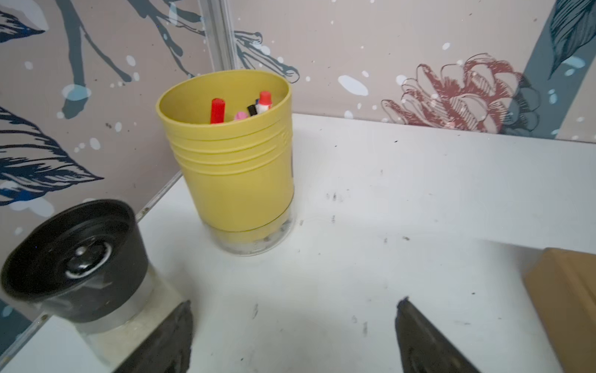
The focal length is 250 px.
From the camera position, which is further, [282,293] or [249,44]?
[249,44]

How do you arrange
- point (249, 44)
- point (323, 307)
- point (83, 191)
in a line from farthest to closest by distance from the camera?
1. point (249, 44)
2. point (83, 191)
3. point (323, 307)

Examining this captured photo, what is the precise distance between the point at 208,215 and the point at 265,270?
0.269ft

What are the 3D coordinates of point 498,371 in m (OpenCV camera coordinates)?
(0.154, 0.132, 0.206)

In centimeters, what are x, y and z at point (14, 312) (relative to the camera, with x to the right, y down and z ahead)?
(-29.5, 12.2, 26.2)

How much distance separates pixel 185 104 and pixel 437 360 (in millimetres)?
253

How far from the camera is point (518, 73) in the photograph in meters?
0.423

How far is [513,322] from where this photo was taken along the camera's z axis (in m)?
0.230

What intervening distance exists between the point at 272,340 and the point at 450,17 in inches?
19.79

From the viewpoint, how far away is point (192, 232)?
0.304 metres

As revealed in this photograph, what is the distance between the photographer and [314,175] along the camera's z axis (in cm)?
37.6

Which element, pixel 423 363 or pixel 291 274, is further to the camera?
pixel 291 274

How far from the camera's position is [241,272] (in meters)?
0.268

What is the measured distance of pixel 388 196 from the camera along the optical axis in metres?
0.341

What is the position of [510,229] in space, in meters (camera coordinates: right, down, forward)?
(0.245, 0.045, 0.299)

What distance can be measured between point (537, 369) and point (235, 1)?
0.613 metres

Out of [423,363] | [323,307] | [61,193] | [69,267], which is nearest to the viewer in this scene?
[423,363]

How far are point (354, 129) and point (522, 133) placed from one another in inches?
12.35

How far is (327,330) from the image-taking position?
22.7 centimetres

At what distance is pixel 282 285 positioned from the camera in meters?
0.257

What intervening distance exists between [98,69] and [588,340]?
0.523 m

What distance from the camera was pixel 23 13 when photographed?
22.5cm

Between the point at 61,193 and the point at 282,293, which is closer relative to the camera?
the point at 282,293
